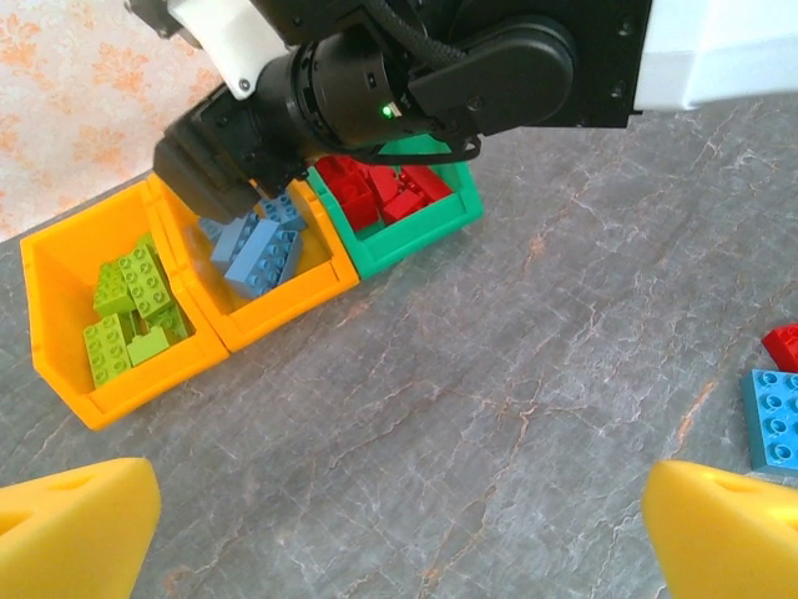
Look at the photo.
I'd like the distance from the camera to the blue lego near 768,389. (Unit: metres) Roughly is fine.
Approximately 0.32 m.

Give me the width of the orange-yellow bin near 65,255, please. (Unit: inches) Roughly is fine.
Approximately 5 in.

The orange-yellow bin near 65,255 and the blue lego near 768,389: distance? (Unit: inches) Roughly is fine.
Approximately 22 in.

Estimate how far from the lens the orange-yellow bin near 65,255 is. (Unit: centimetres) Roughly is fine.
Approximately 45 cm.

